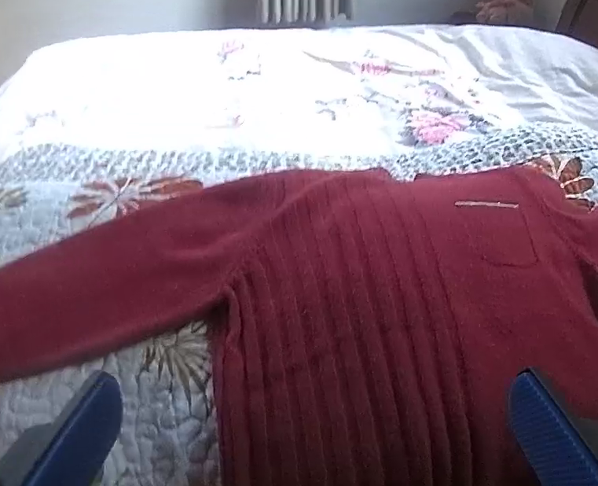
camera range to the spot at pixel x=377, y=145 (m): 1.029
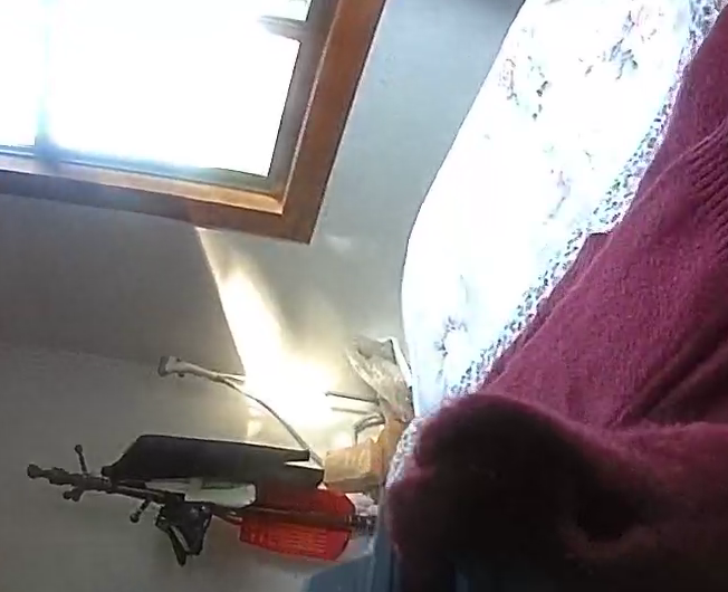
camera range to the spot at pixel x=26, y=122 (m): 2.360
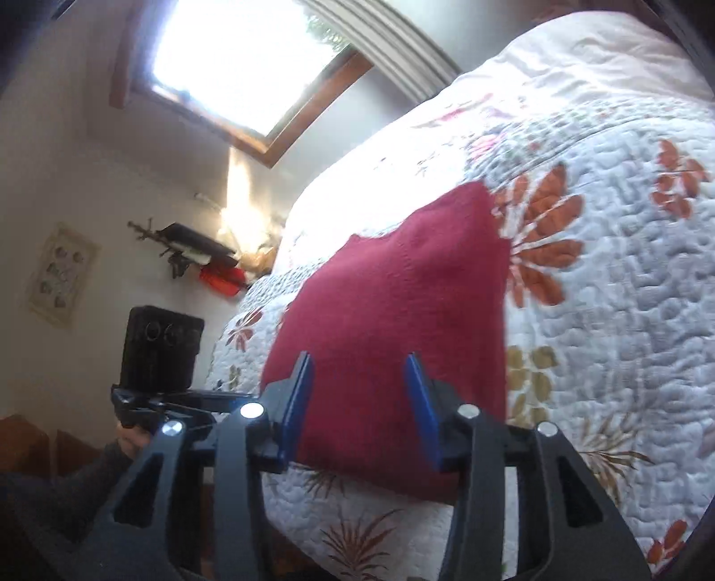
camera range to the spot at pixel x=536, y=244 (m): 0.219
